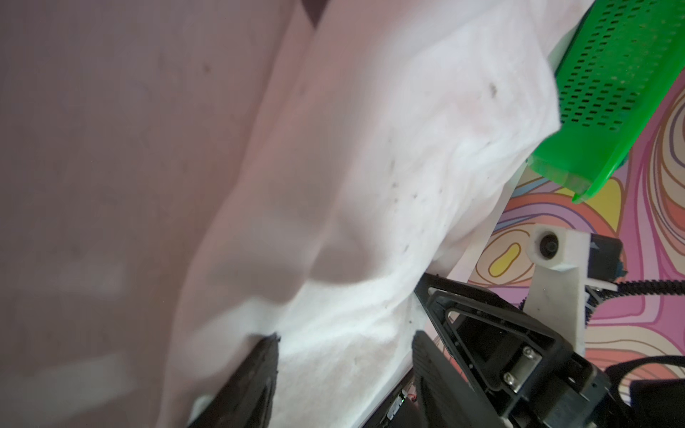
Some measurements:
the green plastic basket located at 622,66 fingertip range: 403 mm
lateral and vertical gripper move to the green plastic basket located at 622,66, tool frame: right: 309 mm and up: 102 mm
